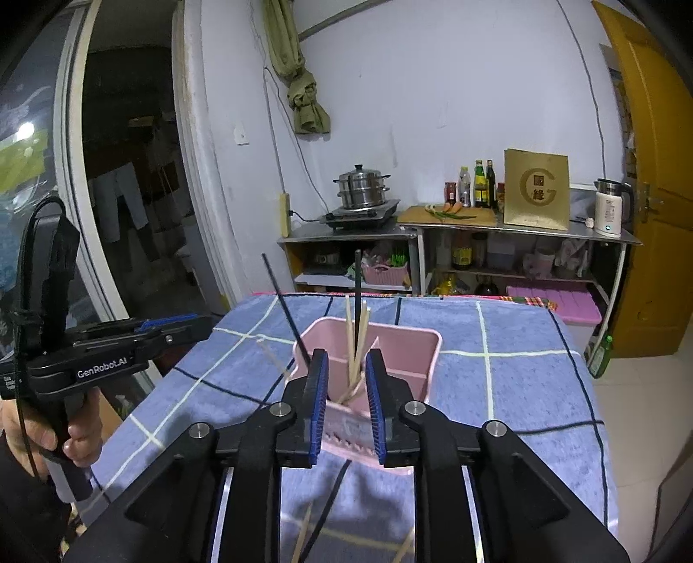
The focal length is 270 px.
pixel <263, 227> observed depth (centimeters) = 129
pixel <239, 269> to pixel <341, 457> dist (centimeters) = 113
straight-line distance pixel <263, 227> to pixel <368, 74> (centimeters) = 112
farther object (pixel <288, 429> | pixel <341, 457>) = pixel <341, 457>
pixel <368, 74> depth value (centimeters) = 119
